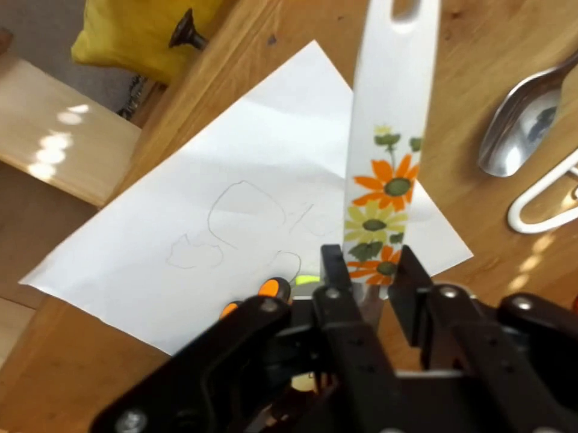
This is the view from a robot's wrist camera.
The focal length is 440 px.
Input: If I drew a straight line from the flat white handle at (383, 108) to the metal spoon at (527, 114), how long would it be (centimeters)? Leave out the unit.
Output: 19.1
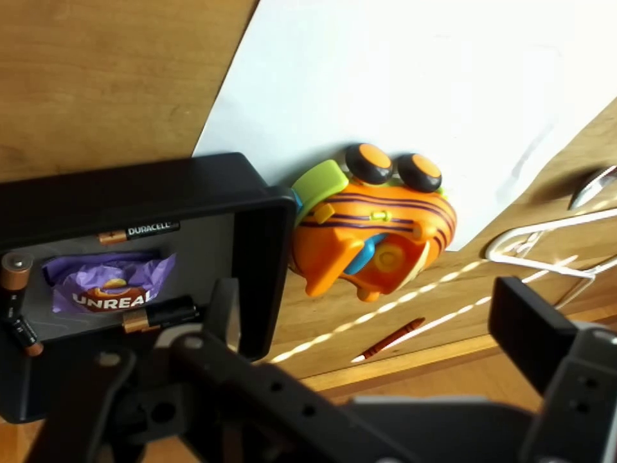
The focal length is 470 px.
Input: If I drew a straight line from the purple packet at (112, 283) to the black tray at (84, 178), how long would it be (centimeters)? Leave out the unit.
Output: 6.6
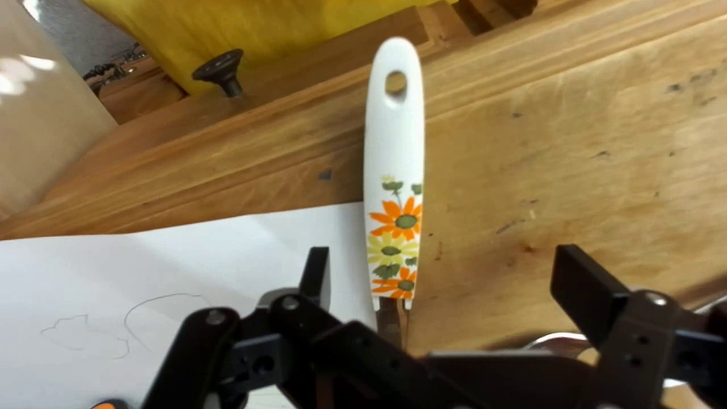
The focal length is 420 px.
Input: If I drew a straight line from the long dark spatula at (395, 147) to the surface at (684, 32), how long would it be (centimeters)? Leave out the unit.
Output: 9.6
